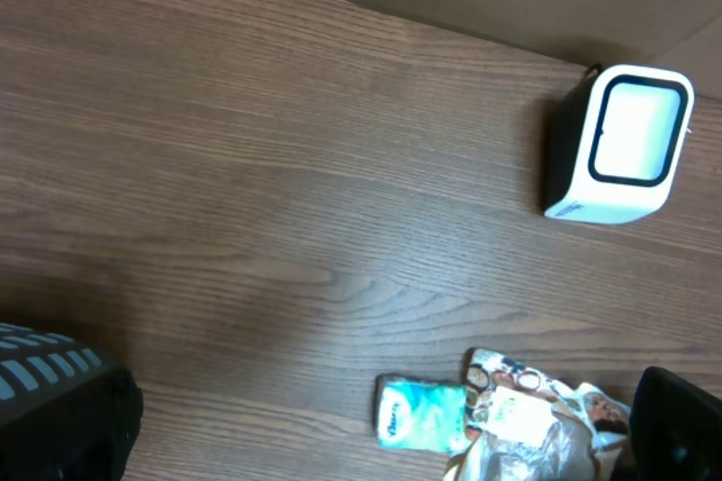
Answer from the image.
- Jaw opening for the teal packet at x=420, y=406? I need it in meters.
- 0.073 m
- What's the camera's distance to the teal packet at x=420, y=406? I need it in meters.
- 0.364 m
